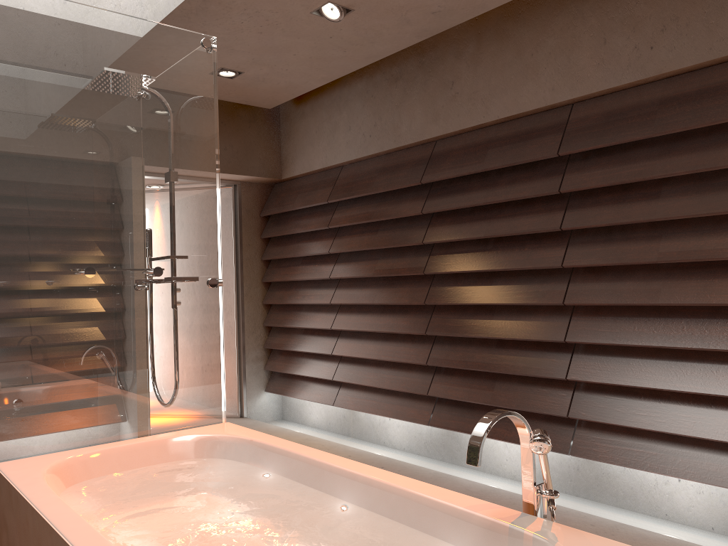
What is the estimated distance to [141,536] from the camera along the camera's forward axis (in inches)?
67.1

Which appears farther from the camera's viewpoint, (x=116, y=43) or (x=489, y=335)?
(x=489, y=335)

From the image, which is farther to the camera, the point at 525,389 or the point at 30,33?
the point at 525,389

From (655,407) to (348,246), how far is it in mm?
2350

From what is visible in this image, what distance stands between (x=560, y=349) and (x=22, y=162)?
8.52ft

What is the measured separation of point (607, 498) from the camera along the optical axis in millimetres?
3198

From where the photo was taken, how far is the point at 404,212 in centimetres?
407

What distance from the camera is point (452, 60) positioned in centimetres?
384

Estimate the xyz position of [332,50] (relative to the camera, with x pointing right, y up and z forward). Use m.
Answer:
(-0.19, 1.34, 3.79)

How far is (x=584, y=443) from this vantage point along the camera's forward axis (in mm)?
3136

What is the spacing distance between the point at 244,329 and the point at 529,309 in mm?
2703

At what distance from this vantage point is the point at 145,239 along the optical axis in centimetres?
256

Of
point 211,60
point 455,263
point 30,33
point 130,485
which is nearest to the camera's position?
point 130,485

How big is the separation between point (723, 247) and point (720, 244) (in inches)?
0.8

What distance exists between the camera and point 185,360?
2654mm

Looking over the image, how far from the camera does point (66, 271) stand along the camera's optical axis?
237 cm

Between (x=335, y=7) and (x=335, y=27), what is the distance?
18cm

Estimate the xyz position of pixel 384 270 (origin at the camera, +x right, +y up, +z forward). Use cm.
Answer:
(14, 2, 424)

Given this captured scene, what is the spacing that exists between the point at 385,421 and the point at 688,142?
2.69 meters

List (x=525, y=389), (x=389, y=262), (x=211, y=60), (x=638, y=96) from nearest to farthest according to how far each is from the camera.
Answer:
(x=211, y=60)
(x=638, y=96)
(x=525, y=389)
(x=389, y=262)

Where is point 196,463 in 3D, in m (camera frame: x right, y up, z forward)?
(-0.64, -0.73, 2.42)

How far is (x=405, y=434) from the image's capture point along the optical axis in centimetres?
433

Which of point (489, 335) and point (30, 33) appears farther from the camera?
point (489, 335)
